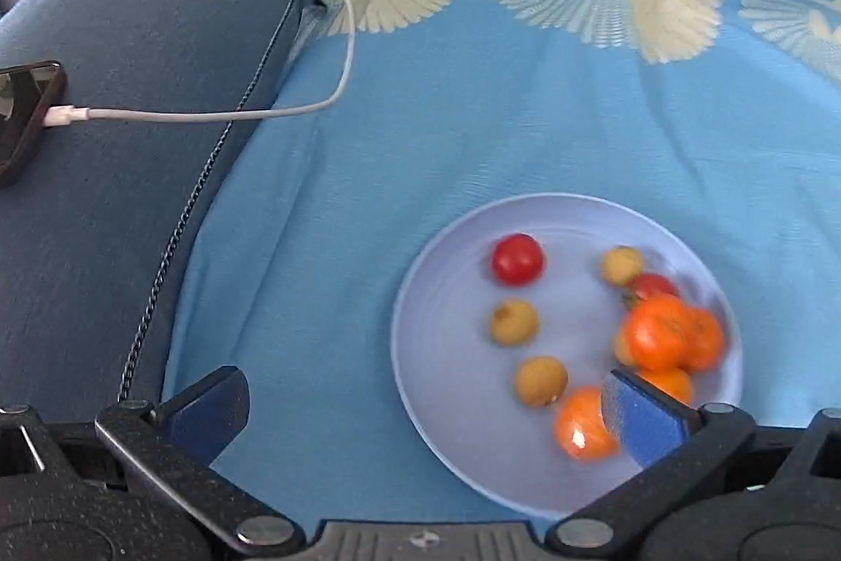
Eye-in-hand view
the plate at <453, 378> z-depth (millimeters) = 283
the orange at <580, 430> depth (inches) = 9.6
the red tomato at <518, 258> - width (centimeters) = 3.1
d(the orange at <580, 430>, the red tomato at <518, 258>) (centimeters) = 10.6
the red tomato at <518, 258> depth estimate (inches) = 12.1
